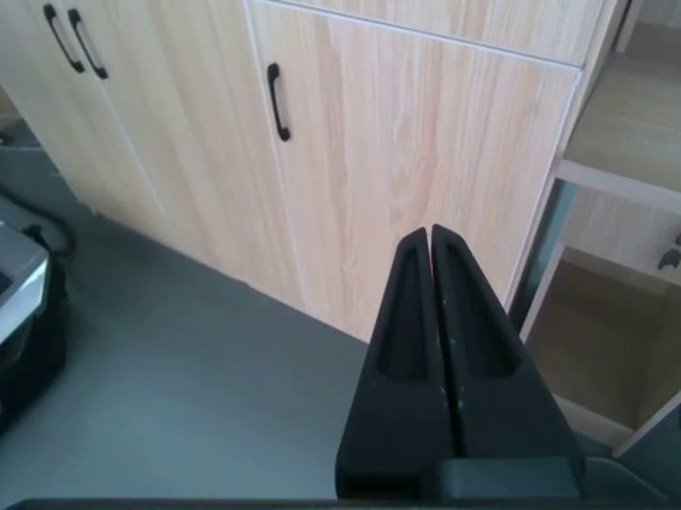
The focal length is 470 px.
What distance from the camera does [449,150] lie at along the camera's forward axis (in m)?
0.584

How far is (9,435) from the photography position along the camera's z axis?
101.5cm

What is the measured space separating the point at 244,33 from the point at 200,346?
72.6 cm

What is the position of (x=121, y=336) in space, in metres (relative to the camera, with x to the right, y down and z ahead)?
(-0.519, 0.197, 1.146)

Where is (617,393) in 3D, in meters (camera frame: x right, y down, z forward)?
(0.557, 0.279, 0.868)

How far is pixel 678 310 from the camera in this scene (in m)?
0.808

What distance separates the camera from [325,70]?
1.978ft

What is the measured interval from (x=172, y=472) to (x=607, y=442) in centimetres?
88.3

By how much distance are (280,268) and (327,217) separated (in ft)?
0.795

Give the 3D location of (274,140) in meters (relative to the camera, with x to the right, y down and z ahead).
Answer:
(-0.101, -0.178, 0.743)

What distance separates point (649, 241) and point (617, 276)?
0.578 metres

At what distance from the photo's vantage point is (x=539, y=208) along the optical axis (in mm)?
572

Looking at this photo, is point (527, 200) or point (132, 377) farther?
point (132, 377)

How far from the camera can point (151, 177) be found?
1.025 m

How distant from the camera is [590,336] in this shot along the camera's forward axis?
3.126 feet

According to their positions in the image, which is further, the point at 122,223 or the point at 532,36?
the point at 122,223

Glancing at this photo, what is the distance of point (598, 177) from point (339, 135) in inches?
13.55

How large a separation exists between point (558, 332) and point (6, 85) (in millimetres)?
1320

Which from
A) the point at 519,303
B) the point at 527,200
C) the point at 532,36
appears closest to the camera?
the point at 532,36

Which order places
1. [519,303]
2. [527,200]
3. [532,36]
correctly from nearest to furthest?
[532,36], [527,200], [519,303]

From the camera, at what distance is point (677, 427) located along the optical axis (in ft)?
2.951

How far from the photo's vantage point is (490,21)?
18.07 inches

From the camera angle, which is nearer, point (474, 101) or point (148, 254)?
point (474, 101)
